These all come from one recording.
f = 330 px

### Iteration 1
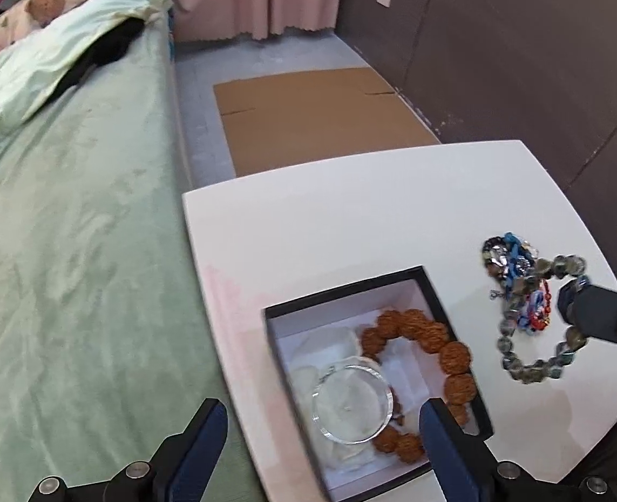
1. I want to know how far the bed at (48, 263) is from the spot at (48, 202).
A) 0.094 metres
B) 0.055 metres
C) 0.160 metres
A
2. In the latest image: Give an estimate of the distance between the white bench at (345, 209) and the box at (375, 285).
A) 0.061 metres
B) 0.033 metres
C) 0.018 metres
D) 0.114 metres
D
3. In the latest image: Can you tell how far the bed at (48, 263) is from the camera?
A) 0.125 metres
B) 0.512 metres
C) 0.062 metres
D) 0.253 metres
D

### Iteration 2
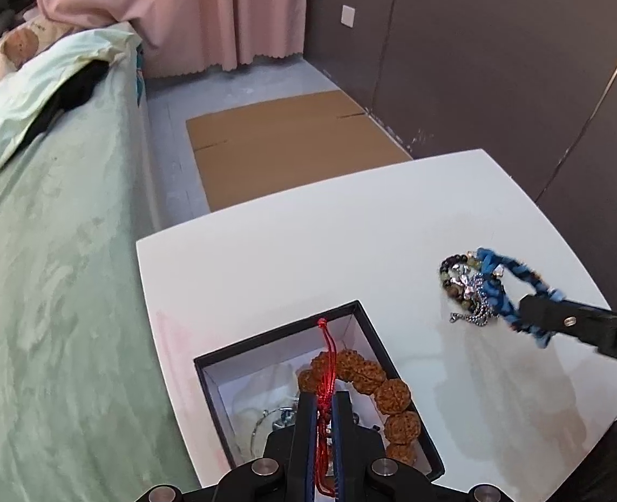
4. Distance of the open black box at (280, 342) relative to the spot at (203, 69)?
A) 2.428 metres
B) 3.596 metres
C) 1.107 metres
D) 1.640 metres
D
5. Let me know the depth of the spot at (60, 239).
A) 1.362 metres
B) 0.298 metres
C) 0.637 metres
B

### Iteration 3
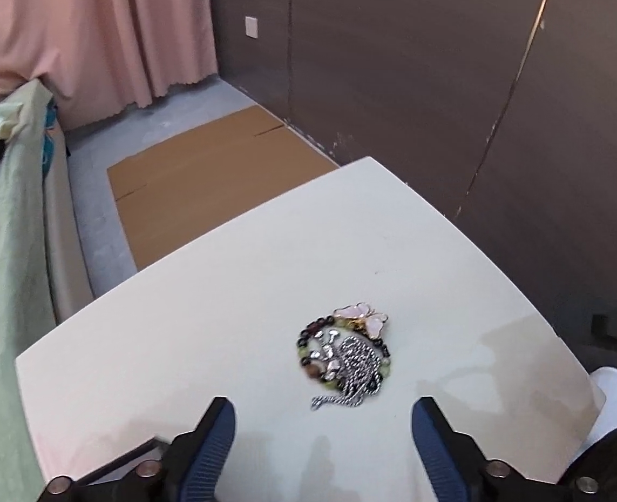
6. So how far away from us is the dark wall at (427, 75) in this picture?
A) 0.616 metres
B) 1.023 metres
A
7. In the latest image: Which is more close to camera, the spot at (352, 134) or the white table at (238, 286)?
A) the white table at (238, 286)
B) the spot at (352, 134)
A
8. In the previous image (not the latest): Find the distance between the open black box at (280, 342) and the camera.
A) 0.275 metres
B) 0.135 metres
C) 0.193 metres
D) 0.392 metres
C
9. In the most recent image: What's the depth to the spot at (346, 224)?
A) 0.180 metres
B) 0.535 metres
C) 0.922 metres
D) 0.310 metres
D
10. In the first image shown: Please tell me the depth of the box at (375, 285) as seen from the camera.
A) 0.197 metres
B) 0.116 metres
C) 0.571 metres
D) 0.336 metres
A
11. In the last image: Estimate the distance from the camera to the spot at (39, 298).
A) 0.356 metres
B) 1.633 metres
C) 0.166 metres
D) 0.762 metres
A
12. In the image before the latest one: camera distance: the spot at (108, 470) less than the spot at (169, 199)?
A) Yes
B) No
A
